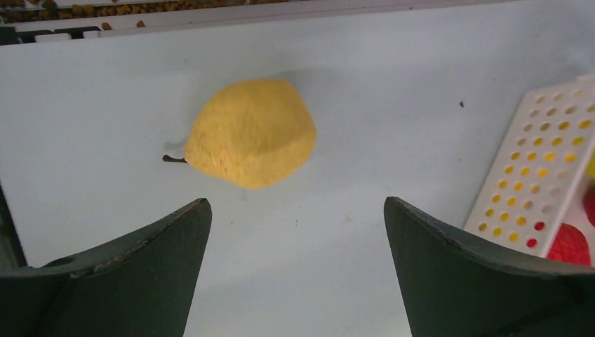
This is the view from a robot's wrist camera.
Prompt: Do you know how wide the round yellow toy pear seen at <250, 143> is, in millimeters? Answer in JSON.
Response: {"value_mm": 77}

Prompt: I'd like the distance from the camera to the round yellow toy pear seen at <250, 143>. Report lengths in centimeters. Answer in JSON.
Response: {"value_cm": 18.3}

